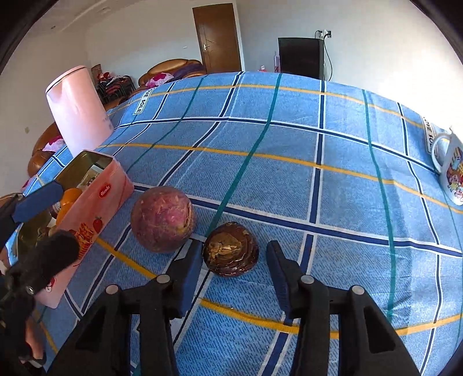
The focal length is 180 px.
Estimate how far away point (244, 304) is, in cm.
10.1
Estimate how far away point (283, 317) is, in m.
0.092
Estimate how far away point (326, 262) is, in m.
0.111
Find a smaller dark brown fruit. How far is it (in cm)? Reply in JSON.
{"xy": [230, 249], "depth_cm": 10.6}
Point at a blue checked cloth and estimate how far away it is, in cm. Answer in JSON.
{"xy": [290, 179], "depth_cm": 16.8}
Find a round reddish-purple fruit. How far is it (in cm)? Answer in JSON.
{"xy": [161, 220], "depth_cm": 10.7}
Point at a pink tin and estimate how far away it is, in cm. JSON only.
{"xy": [95, 200], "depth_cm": 14.2}
